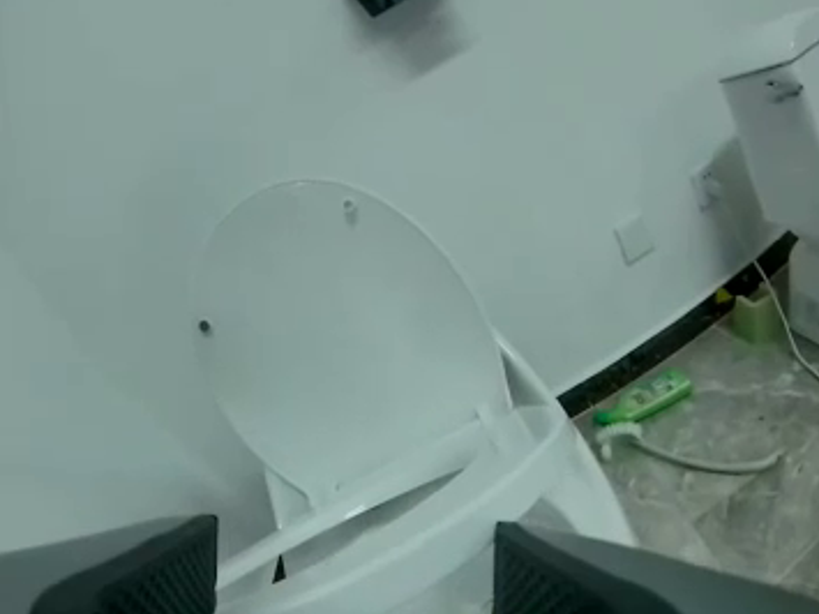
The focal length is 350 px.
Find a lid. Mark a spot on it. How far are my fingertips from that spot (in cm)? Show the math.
Where the fingertips would meet: pixel (339, 519), depth ≈ 10.7 cm
Lid: pixel (349, 347), depth ≈ 43.6 cm
Forward = object depth - fingertip depth = 43.6 - 10.7 = 32.9 cm
Right of the fingertips ≈ -0.7 cm
Down from the fingertips ≈ -6.4 cm
Total distance = sqrt(forward^2 + right^2 + down^2) = sqrt(32.9^2 + (-0.7)^2 + (-6.4)^2) = 33.5 cm
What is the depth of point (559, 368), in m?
0.792
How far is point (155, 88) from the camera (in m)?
0.545
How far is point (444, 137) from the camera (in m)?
0.588
